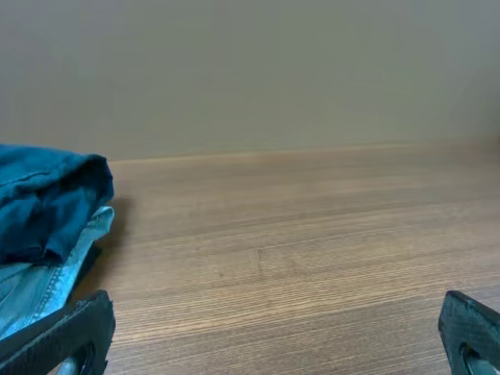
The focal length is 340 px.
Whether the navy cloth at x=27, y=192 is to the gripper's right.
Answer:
No.
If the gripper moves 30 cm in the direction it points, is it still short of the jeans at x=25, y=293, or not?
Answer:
No.
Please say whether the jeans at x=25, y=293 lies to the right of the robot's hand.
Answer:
No.
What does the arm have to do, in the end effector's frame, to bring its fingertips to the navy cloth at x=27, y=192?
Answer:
22.7 cm left, 6.3 cm down and 19.7 cm forward.
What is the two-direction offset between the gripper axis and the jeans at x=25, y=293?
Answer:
21.1 cm left and 12.8 cm down.
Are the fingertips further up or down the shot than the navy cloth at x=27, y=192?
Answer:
Down.
